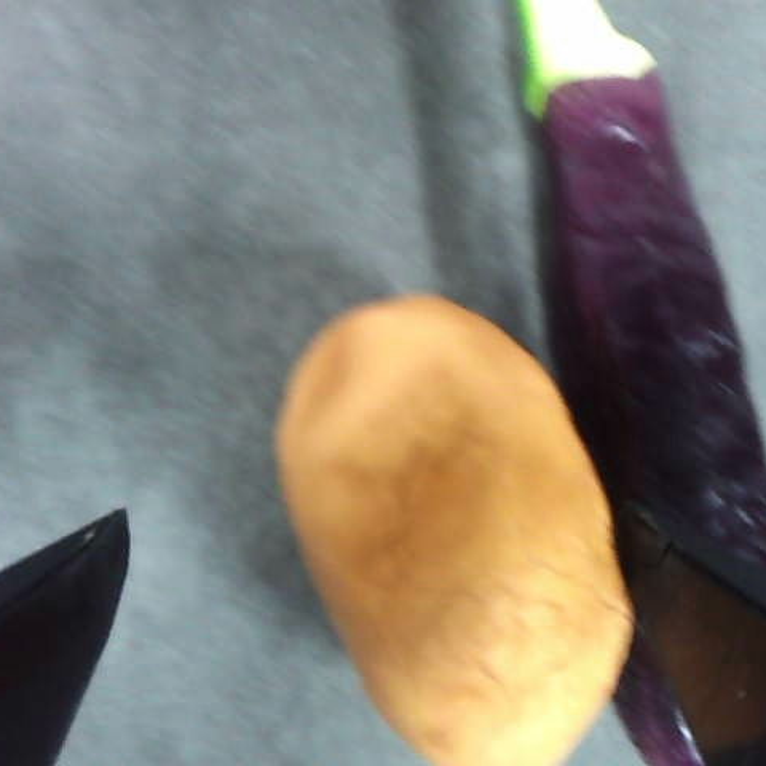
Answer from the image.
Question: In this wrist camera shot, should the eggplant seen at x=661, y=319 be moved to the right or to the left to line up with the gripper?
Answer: Left.

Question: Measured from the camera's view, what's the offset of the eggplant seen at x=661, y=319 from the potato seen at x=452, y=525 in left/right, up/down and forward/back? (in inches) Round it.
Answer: Right 2 inches; up 1 inch; forward 1 inch.

